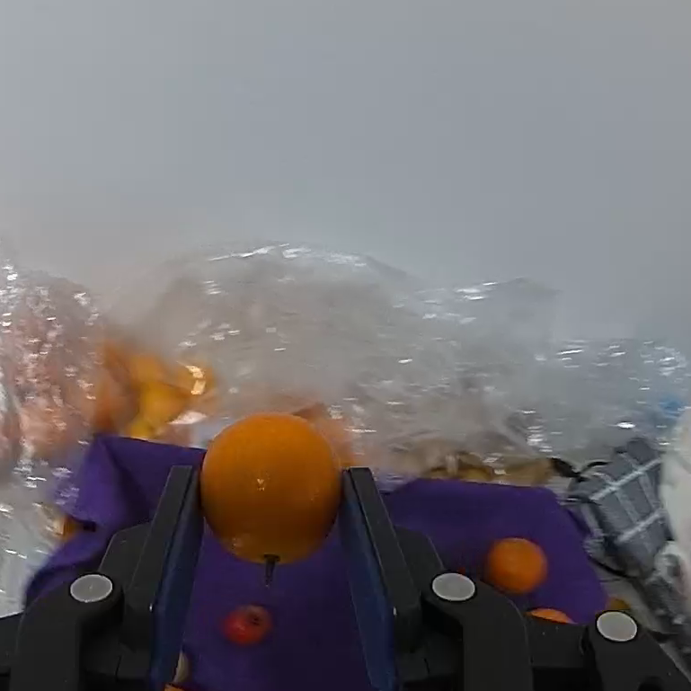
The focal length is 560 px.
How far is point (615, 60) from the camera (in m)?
0.316
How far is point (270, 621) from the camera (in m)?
0.255
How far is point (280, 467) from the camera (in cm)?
10.8
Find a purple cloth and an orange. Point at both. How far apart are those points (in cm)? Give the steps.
Purple cloth: at (459, 519), depth ~ 35.3 cm
Orange: at (272, 485), depth ~ 10.7 cm
Difference across the image ~ 16.0 cm
Depth difference = 35.3 - 10.7 = 24.6 cm
Total distance = sqrt(difference across the image**2 + depth difference**2) = sqrt(16.0**2 + 24.6**2) = 29.3 cm
